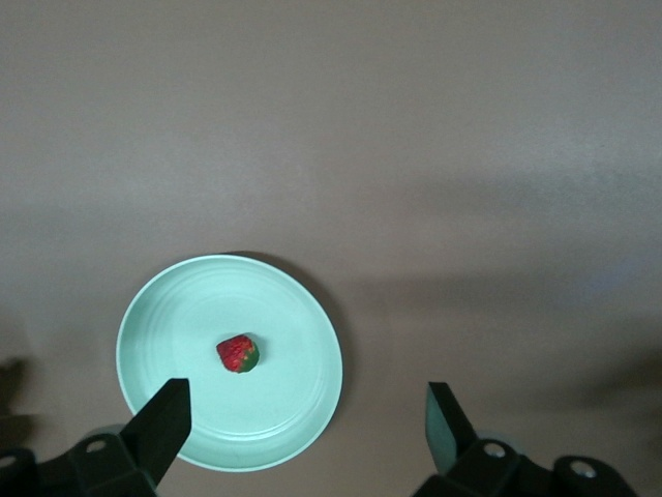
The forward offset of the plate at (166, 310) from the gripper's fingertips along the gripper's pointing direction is 19.4 cm.
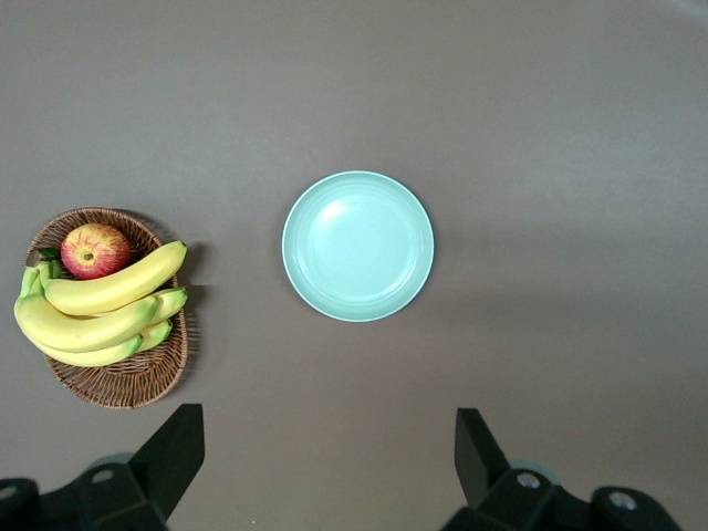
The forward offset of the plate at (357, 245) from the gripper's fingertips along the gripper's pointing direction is 42.3 cm.
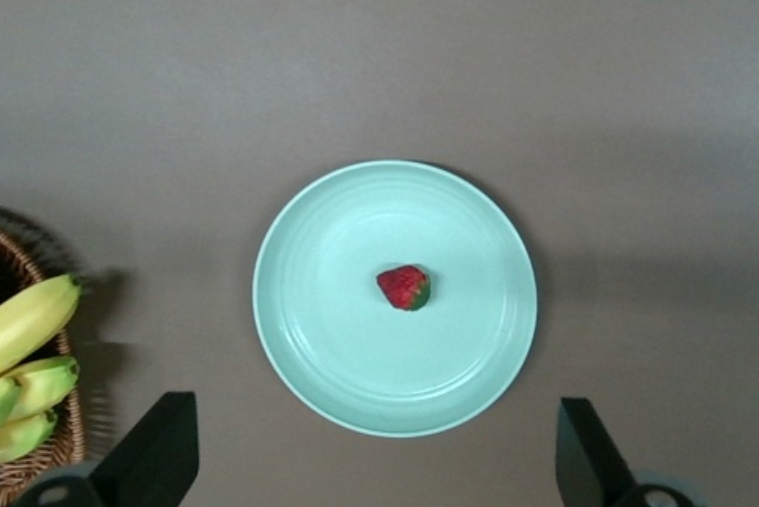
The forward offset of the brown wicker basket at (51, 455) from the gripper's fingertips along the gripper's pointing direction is 30.3 cm.
